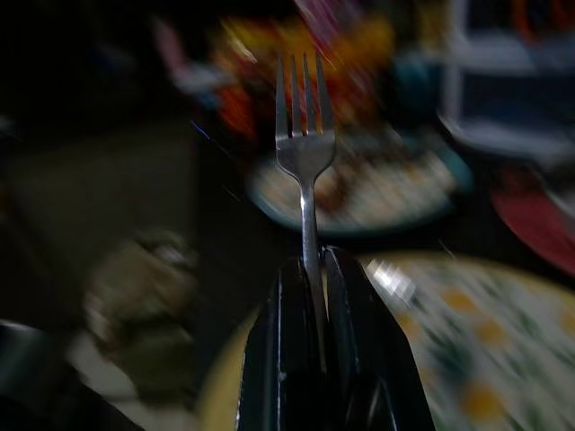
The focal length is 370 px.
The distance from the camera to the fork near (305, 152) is 145mm.
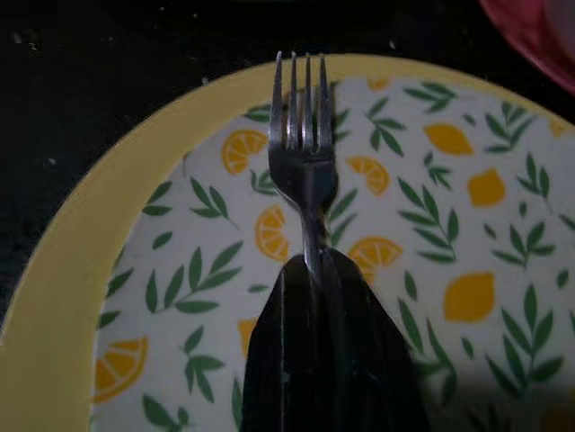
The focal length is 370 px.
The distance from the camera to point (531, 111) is 146mm.
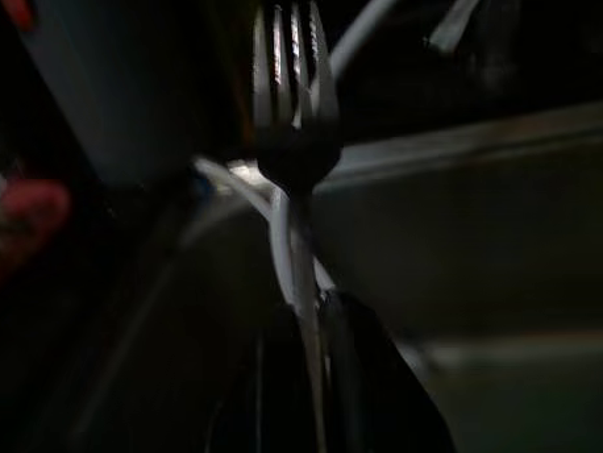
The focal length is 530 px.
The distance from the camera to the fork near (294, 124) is 129mm.
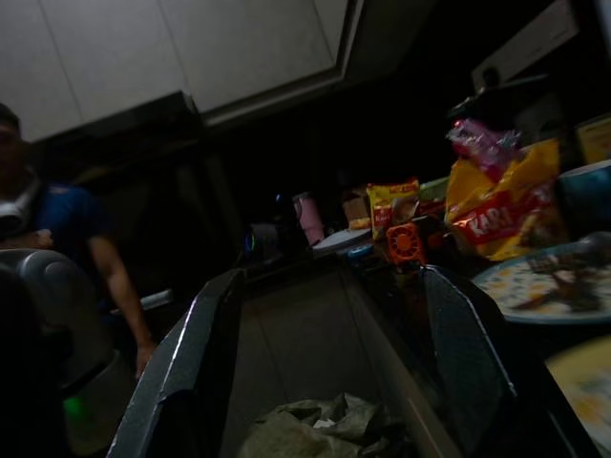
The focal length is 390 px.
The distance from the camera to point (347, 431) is 915mm.
